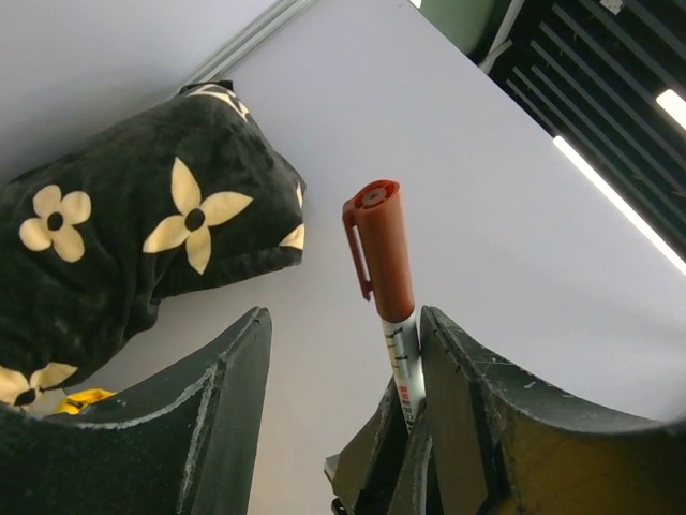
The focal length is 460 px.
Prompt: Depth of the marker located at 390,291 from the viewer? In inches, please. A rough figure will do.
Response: 5 in

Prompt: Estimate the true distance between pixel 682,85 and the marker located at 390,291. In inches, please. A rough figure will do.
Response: 94 in

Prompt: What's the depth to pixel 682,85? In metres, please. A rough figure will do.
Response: 1.92 m

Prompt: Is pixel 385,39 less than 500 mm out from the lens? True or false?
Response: false

